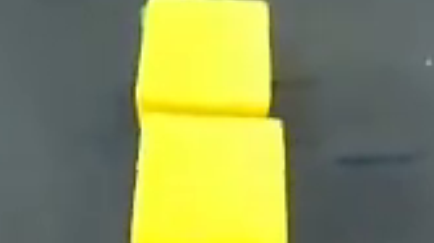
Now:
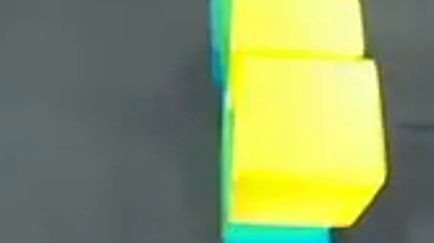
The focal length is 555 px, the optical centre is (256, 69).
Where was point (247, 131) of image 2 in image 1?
[149, 180]
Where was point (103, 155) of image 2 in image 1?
[40, 184]
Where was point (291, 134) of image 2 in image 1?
[193, 184]
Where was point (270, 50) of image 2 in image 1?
[178, 95]
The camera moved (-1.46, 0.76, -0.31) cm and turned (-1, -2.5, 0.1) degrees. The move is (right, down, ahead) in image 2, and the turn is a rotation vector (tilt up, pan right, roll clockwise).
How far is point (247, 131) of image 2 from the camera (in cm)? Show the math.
Same point in image 1: (149, 180)
Lens distortion: small
With the camera's turn undone = (149, 180) rotated by (1, 2.5, -0.1) degrees = (174, 169)
Parallax in x = 174 - 247 = -73 px
Pixels from centre = 174 - 256 = -82 px
Depth = (focal length · move right - pixels from centre · move ahead) / parallax = (555 · (-1.46) - (-82) · (-0.31)) / (-73) = (-810.3 - 25.42) / (-73) = -835.72 / (-73) = 11.4 cm
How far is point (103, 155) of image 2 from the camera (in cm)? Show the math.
Same point in image 1: (40, 184)
Lens distortion: too large to triangulate
Estimated depth ≈ 20.0 cm
